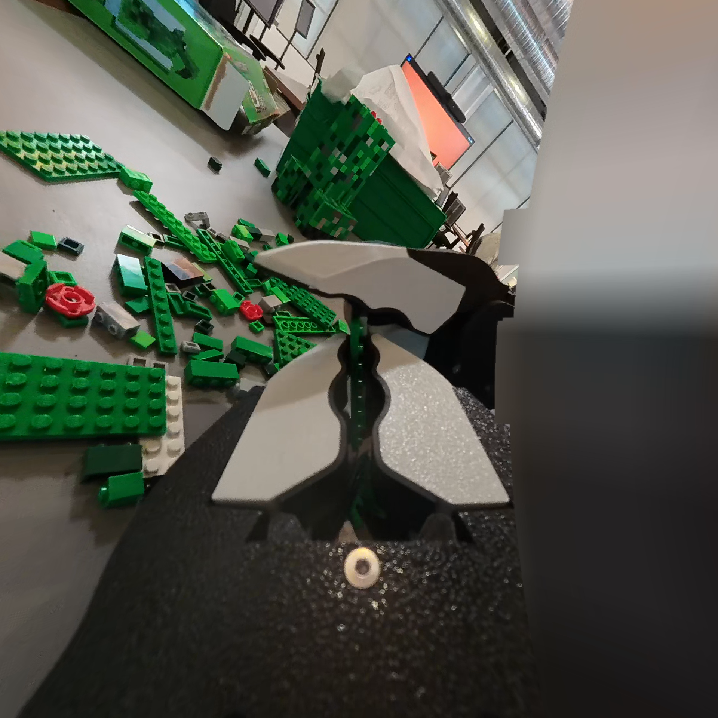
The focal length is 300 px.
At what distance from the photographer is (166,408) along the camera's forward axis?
0.13 meters

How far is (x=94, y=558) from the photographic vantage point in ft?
0.31

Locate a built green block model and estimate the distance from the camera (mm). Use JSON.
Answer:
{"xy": [338, 163], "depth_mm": 358}

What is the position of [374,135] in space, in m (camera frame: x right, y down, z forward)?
(0.018, -0.262, 0.352)

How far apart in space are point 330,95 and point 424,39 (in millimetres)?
6424

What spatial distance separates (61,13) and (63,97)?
18.8 centimetres

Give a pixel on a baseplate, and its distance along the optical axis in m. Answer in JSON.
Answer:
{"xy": [58, 155], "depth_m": 0.179}

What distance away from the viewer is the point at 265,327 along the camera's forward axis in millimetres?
220

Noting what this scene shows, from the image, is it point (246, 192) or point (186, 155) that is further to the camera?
point (246, 192)

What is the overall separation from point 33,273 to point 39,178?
0.10 m

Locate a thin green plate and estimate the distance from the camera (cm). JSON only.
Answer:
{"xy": [357, 373], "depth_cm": 12.3}

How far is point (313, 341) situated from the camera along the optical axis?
9.84 inches

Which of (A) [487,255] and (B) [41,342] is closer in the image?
(B) [41,342]

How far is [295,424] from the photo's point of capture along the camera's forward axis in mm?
82

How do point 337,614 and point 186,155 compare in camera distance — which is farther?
point 186,155

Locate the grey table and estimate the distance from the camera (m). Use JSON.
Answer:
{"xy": [58, 583], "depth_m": 0.087}

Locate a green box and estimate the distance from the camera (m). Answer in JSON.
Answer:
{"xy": [163, 50], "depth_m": 0.352}

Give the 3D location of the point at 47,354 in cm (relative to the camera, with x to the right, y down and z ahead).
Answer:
(-12.3, -0.2, 11.9)

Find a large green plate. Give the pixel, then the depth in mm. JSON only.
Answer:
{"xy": [77, 393], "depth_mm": 112}

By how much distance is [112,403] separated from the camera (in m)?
0.12

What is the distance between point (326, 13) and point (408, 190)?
6.31 metres

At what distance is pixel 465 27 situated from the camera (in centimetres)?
453.2

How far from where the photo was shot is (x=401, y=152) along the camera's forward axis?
1.458 ft
